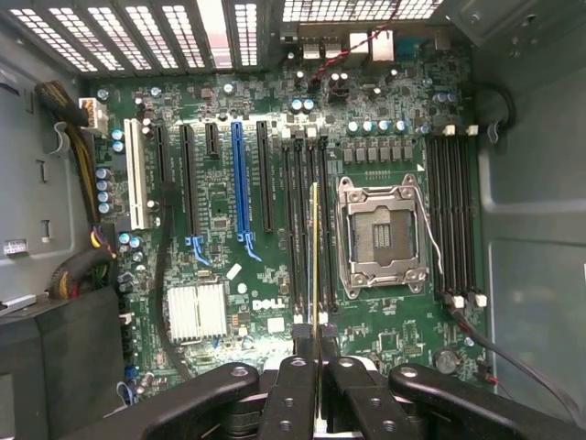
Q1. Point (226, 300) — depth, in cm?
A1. About 29.9 cm from the camera.

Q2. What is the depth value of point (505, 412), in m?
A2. About 0.083 m.

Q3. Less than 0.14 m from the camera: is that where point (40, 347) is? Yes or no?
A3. no

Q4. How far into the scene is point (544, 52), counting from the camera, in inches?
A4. That's 9.4 in.

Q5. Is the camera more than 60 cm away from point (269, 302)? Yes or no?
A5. no

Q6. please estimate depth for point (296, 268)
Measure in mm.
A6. Roughly 301 mm from the viewpoint.

